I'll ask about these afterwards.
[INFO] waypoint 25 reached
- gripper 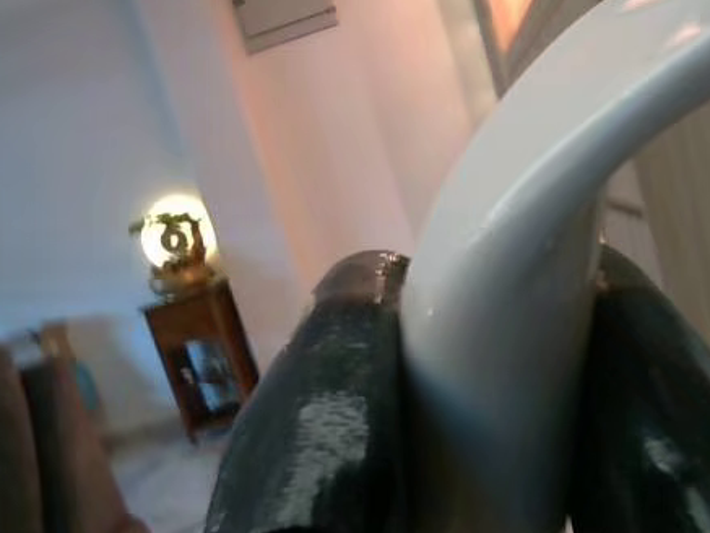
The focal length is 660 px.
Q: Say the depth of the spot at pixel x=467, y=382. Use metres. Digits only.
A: 0.064
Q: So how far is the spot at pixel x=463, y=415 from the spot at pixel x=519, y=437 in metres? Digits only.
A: 0.006
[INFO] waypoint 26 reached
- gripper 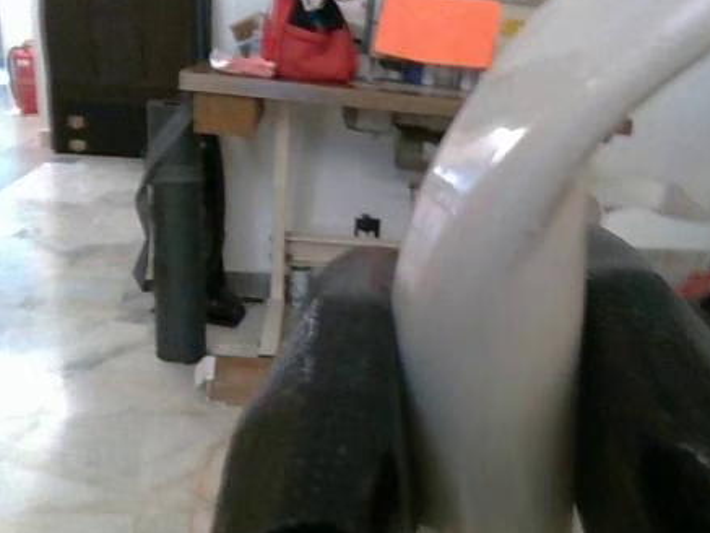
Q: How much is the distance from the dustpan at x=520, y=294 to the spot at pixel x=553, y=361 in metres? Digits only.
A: 0.009
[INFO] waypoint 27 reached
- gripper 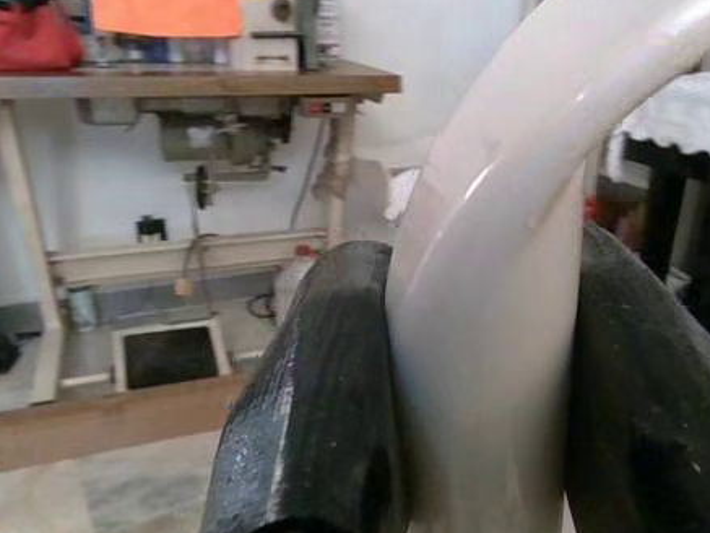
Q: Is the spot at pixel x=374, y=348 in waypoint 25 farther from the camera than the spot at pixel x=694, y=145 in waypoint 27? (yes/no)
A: no
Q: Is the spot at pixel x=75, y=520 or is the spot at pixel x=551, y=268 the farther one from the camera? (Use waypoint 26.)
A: spot at pixel x=75, y=520
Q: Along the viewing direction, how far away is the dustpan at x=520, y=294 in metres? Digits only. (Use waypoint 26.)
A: 0.061
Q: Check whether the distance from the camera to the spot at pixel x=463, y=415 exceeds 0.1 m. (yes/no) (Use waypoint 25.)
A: no
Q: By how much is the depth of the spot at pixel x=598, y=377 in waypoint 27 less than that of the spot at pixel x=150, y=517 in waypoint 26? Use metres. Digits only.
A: 1.074
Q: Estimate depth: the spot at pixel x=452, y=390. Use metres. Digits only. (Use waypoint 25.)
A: 0.065
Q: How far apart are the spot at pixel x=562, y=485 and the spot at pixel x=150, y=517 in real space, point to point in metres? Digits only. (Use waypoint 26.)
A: 1.197
